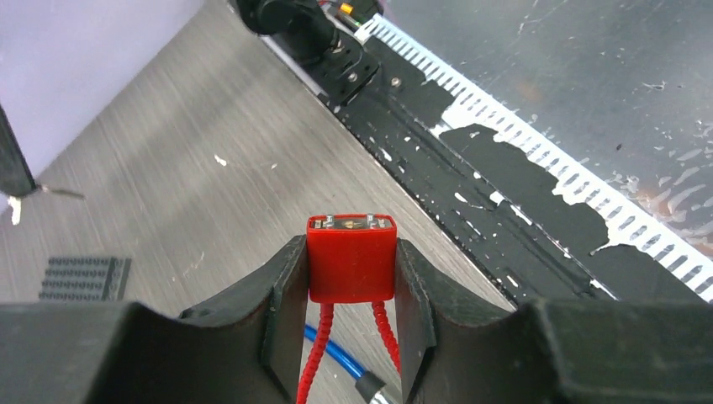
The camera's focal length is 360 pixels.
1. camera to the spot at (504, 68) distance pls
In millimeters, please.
379 millimeters.
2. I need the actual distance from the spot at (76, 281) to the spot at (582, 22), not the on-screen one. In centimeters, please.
69.7 centimeters.
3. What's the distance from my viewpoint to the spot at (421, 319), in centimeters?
8.1 centimeters.
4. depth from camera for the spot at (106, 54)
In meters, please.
0.611 meters.
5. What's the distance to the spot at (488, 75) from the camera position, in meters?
0.384 meters.
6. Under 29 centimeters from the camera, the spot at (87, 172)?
No.
